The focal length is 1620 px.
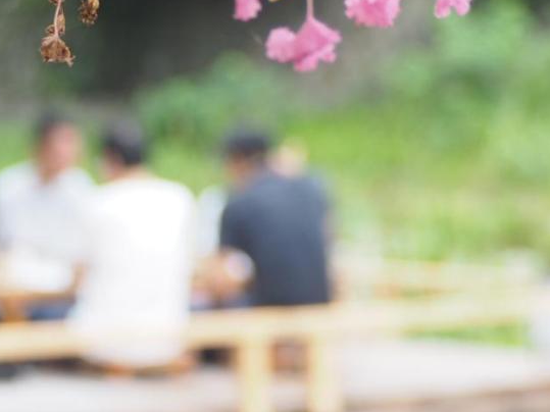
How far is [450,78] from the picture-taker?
1407 cm

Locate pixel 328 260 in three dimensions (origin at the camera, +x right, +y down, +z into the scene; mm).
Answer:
(201, 208, 6204)

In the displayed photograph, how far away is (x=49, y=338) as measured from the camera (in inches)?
205

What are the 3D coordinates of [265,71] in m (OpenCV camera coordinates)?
(-0.09, -1.27, 15.51)

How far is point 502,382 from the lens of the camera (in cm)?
645

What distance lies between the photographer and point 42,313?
6.53 m

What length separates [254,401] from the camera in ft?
18.4

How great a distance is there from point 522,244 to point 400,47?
443cm

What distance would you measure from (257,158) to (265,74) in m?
9.39

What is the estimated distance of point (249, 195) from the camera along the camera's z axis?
19.6 ft

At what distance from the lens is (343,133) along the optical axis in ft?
45.2

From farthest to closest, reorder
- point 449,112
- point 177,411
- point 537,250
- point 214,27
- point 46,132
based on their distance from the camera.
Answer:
point 214,27 → point 449,112 → point 537,250 → point 46,132 → point 177,411

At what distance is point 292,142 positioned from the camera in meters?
13.7

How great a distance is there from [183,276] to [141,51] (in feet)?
36.2

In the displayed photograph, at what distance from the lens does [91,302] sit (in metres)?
5.94

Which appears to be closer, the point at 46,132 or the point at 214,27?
the point at 46,132

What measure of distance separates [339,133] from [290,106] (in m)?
1.25

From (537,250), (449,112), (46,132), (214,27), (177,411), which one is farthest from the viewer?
(214,27)

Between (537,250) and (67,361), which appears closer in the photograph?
(67,361)

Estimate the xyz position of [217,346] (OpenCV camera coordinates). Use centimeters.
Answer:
(-23, 57, 660)

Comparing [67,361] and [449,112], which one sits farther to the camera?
[449,112]

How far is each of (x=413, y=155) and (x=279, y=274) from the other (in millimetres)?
7164

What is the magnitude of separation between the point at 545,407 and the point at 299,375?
40.4 inches
